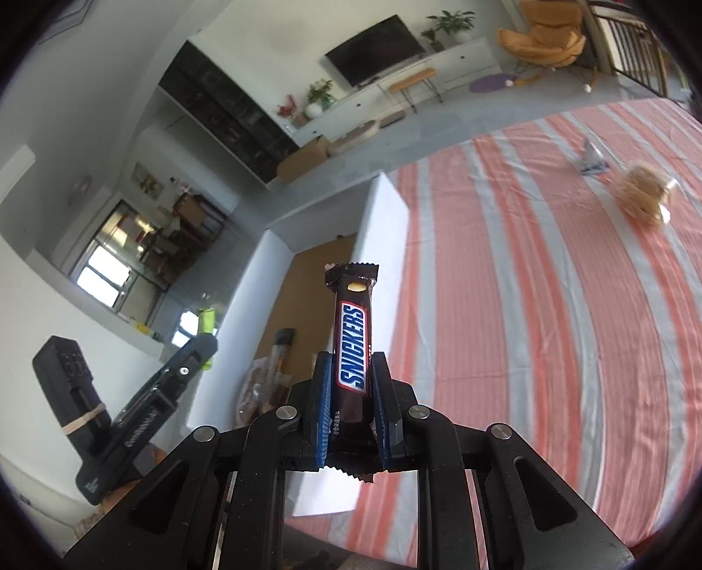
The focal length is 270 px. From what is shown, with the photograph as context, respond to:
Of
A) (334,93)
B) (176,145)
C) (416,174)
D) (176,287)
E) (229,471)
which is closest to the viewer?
(229,471)

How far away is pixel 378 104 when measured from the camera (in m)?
2.235

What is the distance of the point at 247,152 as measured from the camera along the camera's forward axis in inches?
117.91

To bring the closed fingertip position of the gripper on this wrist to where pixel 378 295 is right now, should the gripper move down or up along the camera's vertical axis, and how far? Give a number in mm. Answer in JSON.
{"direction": "up", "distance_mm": 30}

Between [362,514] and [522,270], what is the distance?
34.4 centimetres

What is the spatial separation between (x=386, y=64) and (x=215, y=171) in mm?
3136

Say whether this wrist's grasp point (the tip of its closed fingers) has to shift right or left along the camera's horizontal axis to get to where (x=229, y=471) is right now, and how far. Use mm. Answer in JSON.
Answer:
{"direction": "left", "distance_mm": 36}

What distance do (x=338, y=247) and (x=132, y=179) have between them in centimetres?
524.7

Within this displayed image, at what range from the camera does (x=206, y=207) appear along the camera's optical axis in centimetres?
374.1

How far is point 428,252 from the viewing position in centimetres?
39.3

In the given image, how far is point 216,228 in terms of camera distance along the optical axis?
3803 mm

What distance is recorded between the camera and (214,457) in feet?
0.188

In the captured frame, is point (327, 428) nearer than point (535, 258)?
Yes

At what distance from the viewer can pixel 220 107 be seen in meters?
2.469

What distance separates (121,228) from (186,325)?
3160 mm

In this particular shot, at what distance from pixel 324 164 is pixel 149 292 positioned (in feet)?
12.881

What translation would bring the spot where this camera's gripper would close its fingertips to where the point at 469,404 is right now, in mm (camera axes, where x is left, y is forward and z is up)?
(-125, 112, -81)

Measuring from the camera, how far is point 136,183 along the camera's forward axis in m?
3.556

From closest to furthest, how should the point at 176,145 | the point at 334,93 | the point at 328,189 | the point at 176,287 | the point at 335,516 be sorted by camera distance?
the point at 335,516 → the point at 328,189 → the point at 334,93 → the point at 176,145 → the point at 176,287

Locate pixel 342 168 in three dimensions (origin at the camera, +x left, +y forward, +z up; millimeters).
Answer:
(45, 2244, 1087)

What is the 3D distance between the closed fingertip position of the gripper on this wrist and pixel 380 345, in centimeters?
20.8

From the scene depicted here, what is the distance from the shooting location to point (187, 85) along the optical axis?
2.177m

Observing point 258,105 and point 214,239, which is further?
point 214,239

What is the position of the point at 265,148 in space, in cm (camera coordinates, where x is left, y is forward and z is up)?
(102.3, 294.0, 176.1)

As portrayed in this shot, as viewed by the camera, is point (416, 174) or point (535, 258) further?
point (416, 174)

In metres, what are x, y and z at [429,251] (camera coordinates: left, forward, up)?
(-0.124, 0.392, 0.059)

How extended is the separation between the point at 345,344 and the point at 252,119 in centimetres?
342.3
